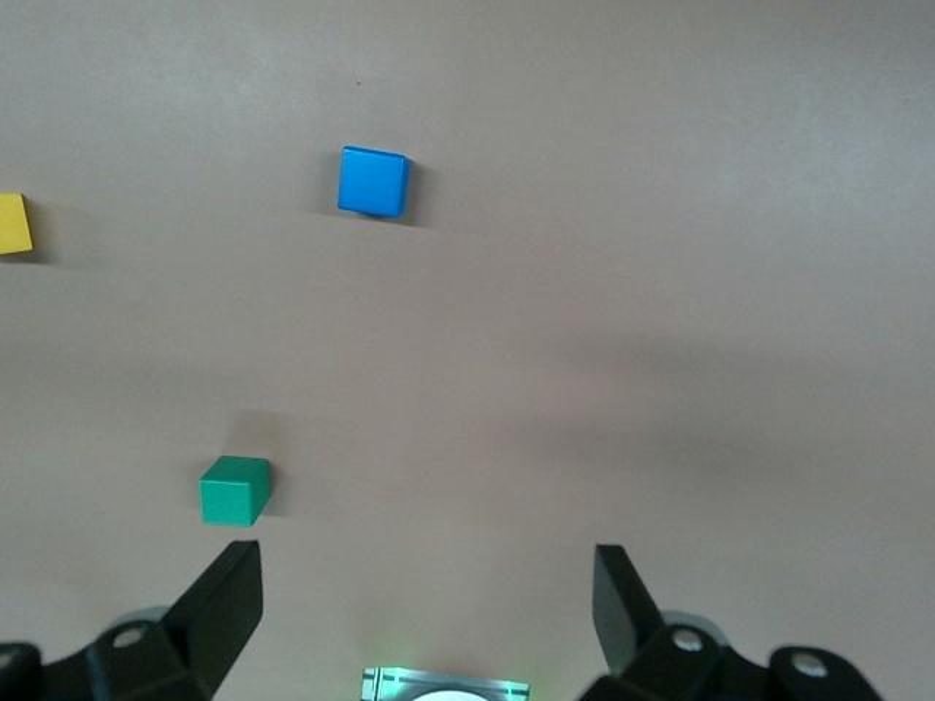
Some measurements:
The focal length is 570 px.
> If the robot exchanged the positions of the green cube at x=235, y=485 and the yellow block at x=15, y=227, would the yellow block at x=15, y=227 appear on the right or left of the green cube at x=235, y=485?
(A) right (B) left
A
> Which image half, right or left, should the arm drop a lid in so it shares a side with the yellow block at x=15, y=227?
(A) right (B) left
B
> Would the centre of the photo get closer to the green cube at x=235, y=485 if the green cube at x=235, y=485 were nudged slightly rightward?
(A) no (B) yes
B
